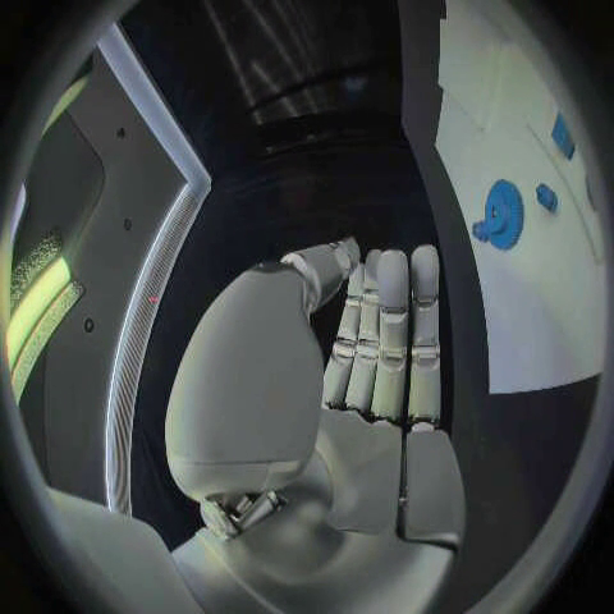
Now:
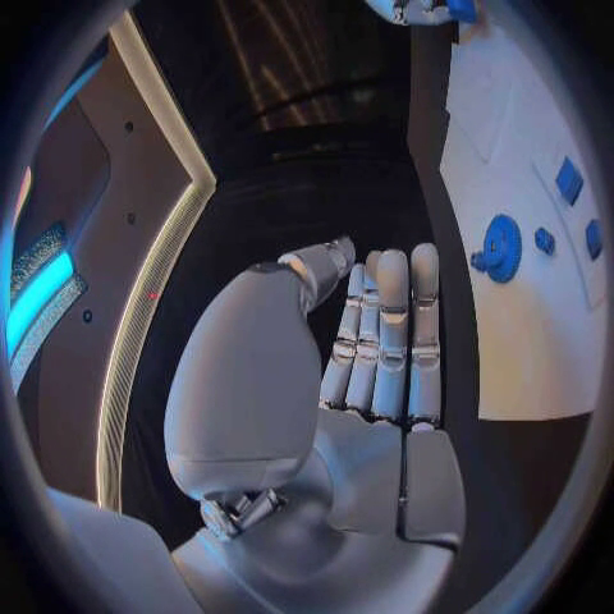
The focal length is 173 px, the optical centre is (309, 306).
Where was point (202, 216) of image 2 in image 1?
[199, 216]
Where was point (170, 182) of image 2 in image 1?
[165, 184]
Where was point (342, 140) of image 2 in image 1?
[336, 128]
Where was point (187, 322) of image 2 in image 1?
[189, 323]
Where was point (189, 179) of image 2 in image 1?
[184, 180]
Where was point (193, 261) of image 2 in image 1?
[192, 261]
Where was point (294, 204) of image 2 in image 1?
[291, 195]
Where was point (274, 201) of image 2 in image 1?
[270, 194]
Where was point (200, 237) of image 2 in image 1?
[197, 237]
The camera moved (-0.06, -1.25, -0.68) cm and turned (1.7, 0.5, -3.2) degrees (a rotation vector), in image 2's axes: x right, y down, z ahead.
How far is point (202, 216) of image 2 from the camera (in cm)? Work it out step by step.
In image 1: (199, 216)
Lens distortion: too large to triangulate
Depth by eye ≈ 132.4 cm
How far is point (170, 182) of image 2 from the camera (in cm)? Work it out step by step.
In image 1: (165, 184)
Lens distortion: too large to triangulate
Depth by eye ≈ 110.7 cm
